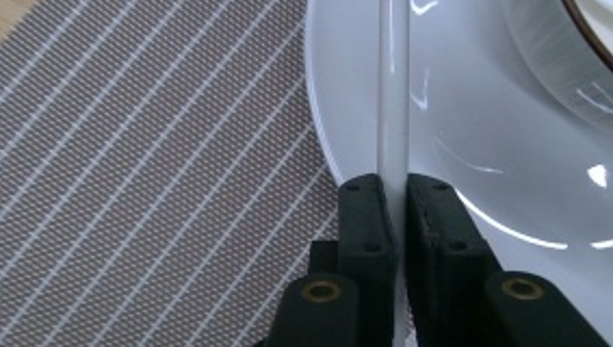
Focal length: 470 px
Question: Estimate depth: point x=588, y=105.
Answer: 12.0 centimeters

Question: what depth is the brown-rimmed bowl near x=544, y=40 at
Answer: 11.5 centimeters

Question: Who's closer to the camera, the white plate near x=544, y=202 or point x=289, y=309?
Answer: point x=289, y=309

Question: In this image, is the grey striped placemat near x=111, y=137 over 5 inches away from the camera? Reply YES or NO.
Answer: YES

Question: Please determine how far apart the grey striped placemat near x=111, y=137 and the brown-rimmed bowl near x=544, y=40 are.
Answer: 14.1 centimeters

